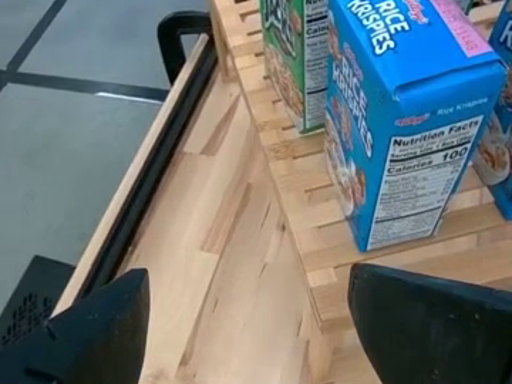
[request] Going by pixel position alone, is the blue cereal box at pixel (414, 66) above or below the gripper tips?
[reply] above
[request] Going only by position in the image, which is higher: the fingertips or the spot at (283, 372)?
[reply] the fingertips
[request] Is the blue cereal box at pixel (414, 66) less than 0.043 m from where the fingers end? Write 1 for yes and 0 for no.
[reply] 0
